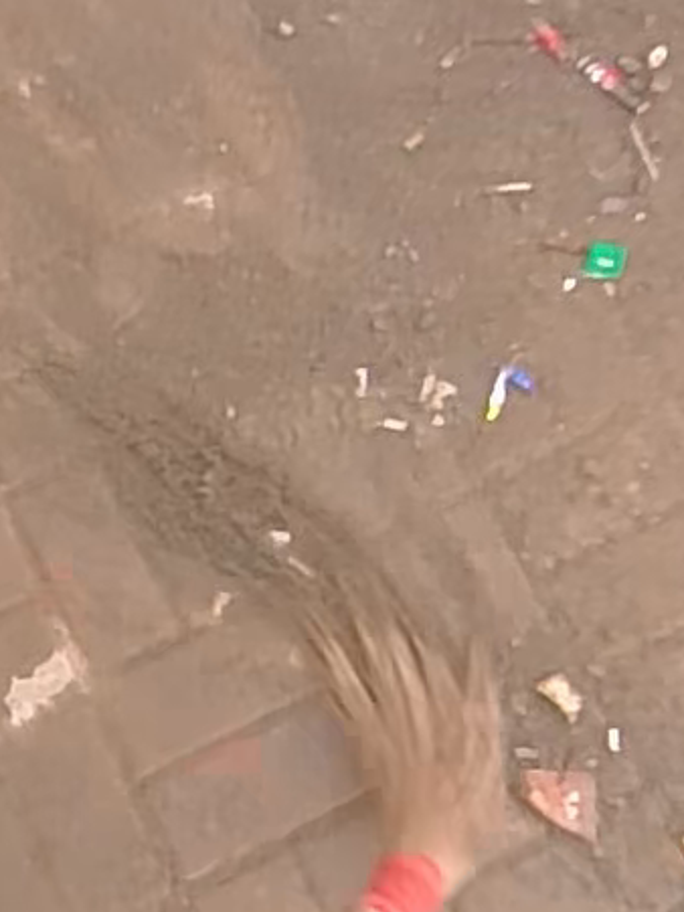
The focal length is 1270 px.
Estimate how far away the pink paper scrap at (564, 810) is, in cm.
114.7
